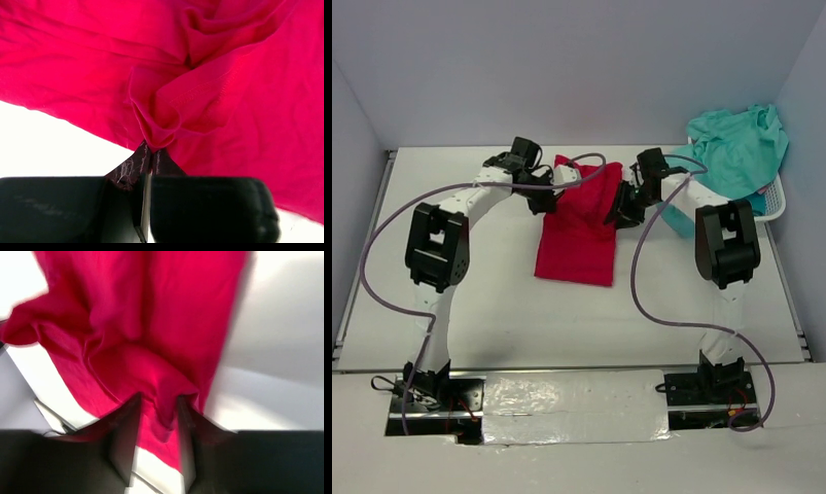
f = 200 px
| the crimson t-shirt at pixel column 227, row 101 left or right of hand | right |
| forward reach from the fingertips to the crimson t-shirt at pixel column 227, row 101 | 34 millimeters |
